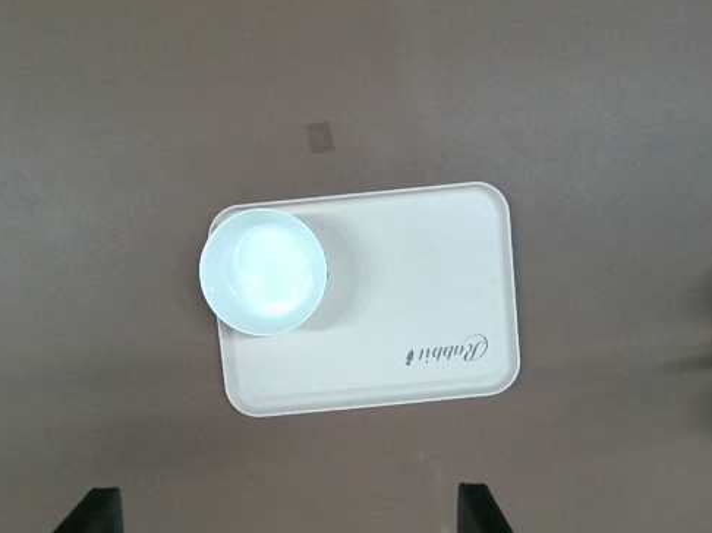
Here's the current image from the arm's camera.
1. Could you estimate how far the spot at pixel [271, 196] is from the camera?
0.579 metres.
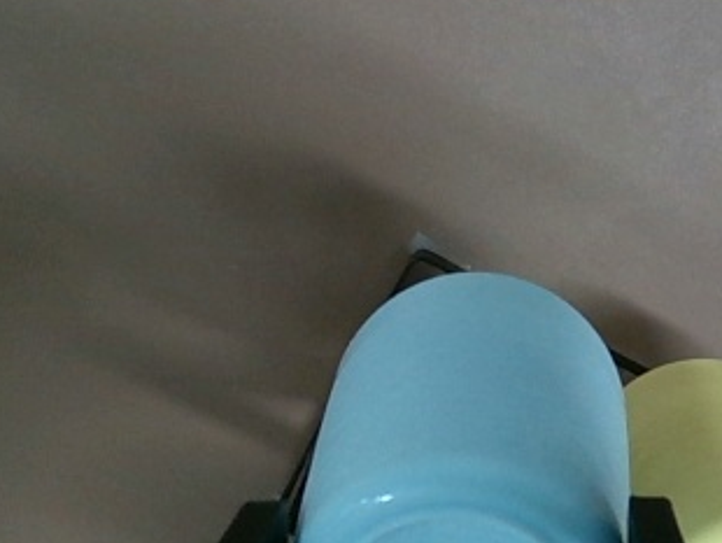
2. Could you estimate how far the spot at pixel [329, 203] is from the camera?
0.371 metres.
